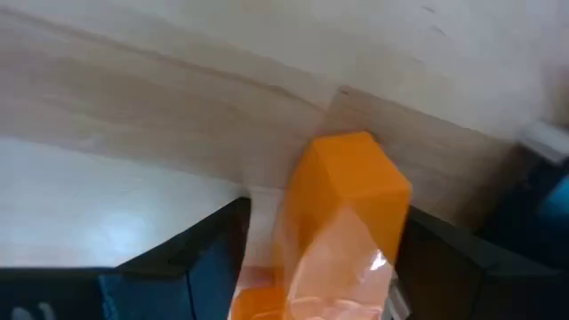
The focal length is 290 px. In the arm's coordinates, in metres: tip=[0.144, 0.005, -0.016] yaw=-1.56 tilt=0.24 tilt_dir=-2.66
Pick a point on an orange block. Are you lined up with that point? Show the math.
Orange block: at (342, 221)
Going straight down, the gripper lands at: (315, 209)
Offset right in the picture ≈ 0.000 m
Offset up in the picture ≈ 0.022 m (as if seen from straight overhead; perspective puts the point's pixel below the landing spot)
Picture right, in the arm's axes = (cos(yaw), sin(yaw)) = (cos(-1.56), sin(-1.56)) = (0.011, -1.000)
Picture up, in the arm's axes = (-sin(yaw), cos(yaw)) = (1.000, 0.011)
Move = offset right × picture right + offset up × picture up = 0.000 × (0.011, -1.000) + 0.022 × (1.000, 0.011) = (0.022, 0.000) m
Target = tip + move = (0.144, 0.005) + (0.022, 0.000) = (0.166, 0.005) m
Distance to move = √(0.022² + 0.000²) = 0.022 m
Lined up (within 0.02 m)? 0.022 ≥ 0.02, so no
